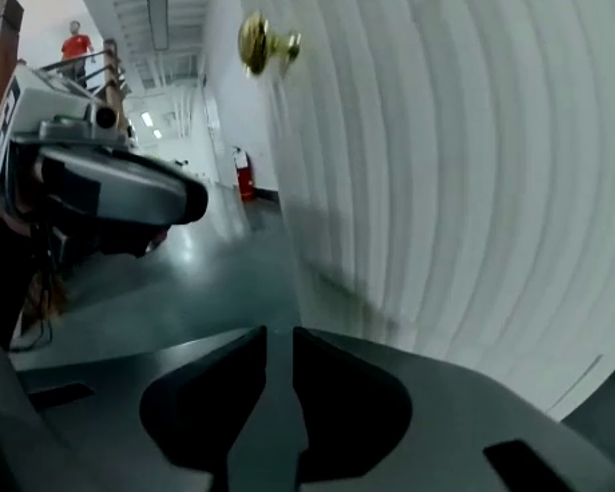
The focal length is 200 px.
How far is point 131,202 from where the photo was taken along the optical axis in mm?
69

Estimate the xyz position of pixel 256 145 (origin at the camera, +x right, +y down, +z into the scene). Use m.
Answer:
(-0.409, -0.831, 1.504)

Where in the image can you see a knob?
[264, 44]

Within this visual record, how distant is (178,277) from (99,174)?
2.266 feet

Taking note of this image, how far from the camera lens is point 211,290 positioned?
55.4cm

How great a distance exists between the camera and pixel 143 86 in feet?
8.230

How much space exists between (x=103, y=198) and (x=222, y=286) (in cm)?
55.1

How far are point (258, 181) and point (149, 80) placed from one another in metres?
3.700

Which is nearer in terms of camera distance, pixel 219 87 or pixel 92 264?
pixel 92 264

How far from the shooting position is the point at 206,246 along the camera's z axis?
2.820ft

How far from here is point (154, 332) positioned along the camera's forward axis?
39.7 centimetres

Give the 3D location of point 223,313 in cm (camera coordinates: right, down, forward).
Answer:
(-20.4, 17.1, 46.5)

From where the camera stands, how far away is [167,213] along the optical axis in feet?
0.264

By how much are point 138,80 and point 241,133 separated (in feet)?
10.373

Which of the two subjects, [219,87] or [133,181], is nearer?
[133,181]

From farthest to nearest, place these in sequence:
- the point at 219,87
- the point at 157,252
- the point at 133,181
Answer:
the point at 219,87
the point at 157,252
the point at 133,181

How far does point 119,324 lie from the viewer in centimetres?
40.6

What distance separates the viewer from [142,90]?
2589mm
